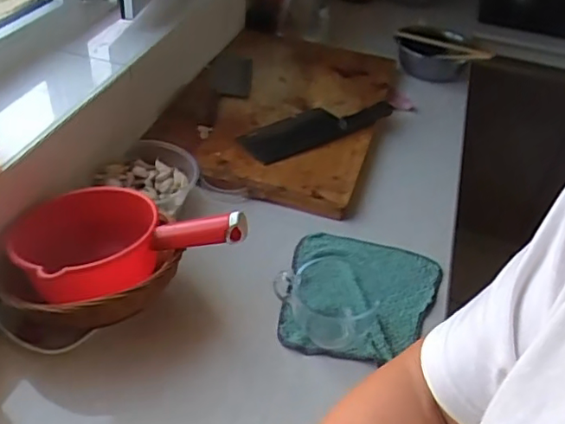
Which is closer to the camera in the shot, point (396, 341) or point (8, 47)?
point (396, 341)

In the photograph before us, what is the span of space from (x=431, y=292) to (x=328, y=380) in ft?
0.71

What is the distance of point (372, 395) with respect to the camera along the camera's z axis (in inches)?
14.64

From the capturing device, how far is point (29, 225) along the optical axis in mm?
709

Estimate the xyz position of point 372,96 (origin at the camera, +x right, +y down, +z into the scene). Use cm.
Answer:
(18.8, -24.1, 120.0)

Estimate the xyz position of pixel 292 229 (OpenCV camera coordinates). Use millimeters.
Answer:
(15, 27, 890)

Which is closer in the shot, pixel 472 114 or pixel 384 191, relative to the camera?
pixel 384 191

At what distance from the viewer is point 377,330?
742 millimetres

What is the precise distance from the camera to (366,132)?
1103 millimetres

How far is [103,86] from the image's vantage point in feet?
2.86

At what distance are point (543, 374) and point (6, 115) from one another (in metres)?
0.89

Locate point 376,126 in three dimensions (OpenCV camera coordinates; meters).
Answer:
(0.184, -0.166, 1.125)

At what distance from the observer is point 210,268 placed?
2.674ft

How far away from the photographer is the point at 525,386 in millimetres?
266

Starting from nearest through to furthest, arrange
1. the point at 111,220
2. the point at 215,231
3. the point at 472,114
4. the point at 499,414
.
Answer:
the point at 499,414 → the point at 215,231 → the point at 111,220 → the point at 472,114

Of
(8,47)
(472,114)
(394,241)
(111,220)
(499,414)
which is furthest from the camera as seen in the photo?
(472,114)

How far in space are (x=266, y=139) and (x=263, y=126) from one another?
0.156 feet

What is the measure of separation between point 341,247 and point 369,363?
0.21 metres

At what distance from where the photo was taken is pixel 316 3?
4.948 feet

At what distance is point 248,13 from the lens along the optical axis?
1407 millimetres

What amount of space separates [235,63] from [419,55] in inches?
16.90

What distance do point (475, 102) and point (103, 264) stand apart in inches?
39.72
